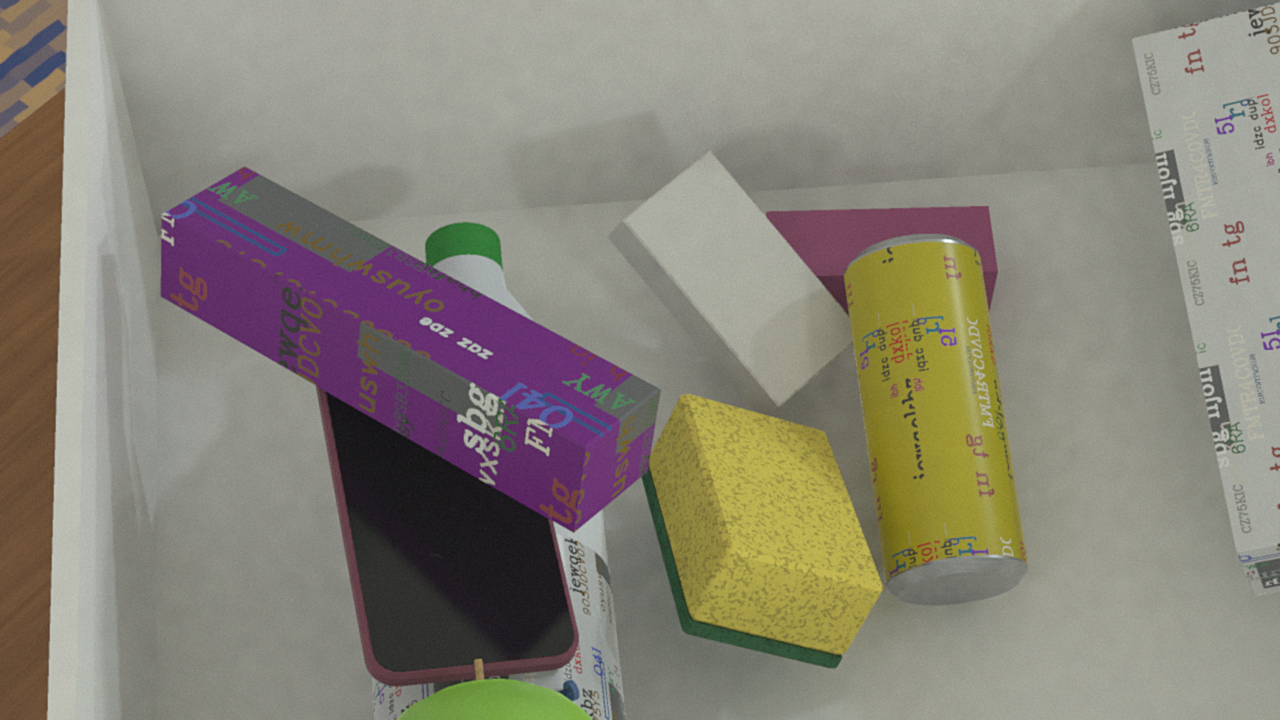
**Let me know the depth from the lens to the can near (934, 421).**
Approx. 0.957 m

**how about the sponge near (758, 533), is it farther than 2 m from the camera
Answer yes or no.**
No

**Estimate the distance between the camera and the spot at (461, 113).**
Approx. 1.037 m

